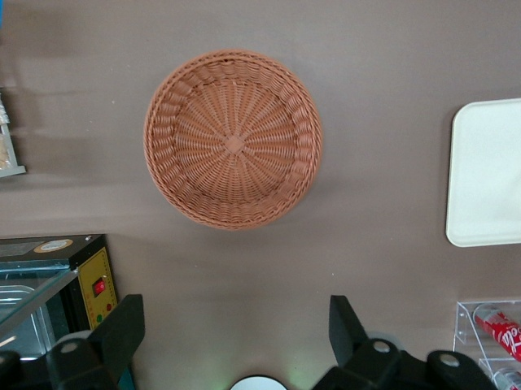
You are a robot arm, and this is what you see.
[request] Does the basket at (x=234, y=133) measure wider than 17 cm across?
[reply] yes
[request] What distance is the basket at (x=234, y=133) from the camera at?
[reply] It's about 55.8 cm away.
